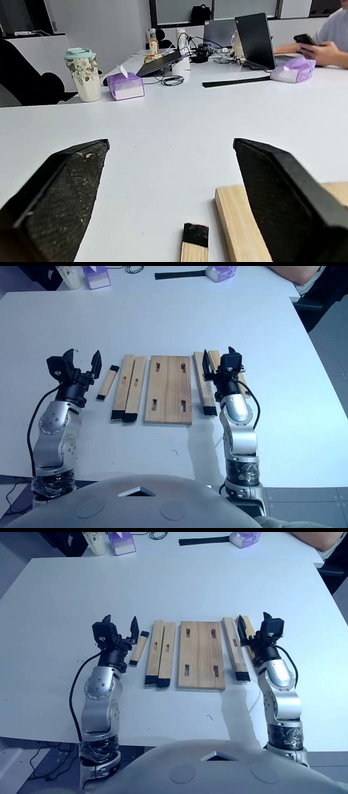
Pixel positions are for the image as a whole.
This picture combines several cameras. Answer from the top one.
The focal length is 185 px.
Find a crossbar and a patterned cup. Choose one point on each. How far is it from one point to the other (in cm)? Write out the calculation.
Crossbar: pixel (194, 245), depth ≈ 17.9 cm
Patterned cup: pixel (83, 73), depth ≈ 50.9 cm
Gap across the image ≈ 36.8 cm
Depth gap = 50.9 − 17.9 = 33.0 cm
Total distance = √(gap across the image² + depth gap²) = √(36.8² + 33.0²) = 49.4 cm
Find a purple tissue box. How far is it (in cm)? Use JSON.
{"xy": [125, 85], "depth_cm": 54.8}
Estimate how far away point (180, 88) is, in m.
0.64
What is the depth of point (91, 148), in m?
0.08
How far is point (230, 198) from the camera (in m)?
0.21
